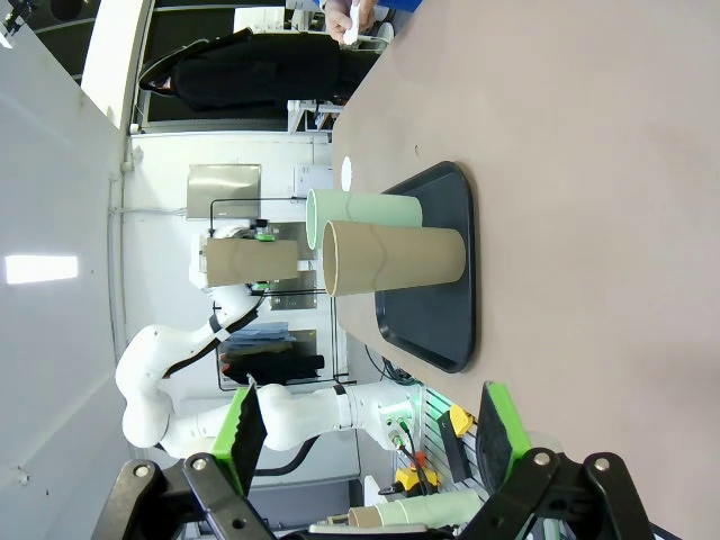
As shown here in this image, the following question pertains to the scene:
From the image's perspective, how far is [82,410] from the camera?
103.72 inches

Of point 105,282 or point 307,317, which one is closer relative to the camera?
point 105,282

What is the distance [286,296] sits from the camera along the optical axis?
13.781 feet

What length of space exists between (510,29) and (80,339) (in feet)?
11.563

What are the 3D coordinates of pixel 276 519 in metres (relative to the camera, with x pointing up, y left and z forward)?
(-2.960, 1.102, 4.491)

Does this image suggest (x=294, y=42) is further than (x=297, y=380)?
No

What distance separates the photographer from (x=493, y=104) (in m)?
0.395

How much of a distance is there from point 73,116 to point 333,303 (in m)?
3.099

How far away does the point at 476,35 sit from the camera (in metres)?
0.405

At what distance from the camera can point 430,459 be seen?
2.993 feet

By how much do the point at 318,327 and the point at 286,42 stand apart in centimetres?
290.8

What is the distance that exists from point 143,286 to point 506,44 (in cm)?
429.3

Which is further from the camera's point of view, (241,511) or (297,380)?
(297,380)

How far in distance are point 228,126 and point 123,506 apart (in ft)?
15.472

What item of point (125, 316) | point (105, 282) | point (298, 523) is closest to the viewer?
point (105, 282)

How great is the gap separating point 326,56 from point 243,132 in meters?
2.351

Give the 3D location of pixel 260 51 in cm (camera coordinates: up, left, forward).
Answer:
(132.8, 58.8, 201.8)

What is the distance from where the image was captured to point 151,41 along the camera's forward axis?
3629 millimetres

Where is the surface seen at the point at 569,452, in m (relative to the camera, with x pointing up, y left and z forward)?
(-0.146, -0.178, 0.302)

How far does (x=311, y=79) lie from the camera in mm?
2214

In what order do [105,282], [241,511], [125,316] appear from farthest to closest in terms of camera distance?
1. [125,316]
2. [105,282]
3. [241,511]

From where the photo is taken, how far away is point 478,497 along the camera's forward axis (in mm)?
705

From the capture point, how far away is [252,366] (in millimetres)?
4060
